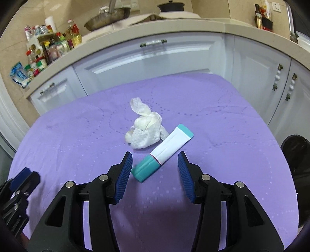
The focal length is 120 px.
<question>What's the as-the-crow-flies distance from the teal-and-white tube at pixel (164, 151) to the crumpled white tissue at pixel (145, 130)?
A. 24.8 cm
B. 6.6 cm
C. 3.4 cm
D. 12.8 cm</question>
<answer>C. 3.4 cm</answer>
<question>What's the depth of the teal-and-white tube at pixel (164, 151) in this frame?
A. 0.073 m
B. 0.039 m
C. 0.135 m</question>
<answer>C. 0.135 m</answer>
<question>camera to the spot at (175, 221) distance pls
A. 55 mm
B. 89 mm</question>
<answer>B. 89 mm</answer>
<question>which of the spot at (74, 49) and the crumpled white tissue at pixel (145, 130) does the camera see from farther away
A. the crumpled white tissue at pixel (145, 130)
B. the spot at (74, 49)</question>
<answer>B. the spot at (74, 49)</answer>
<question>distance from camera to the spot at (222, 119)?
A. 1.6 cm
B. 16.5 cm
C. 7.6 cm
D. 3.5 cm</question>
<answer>B. 16.5 cm</answer>
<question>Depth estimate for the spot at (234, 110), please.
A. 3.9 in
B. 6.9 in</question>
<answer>B. 6.9 in</answer>
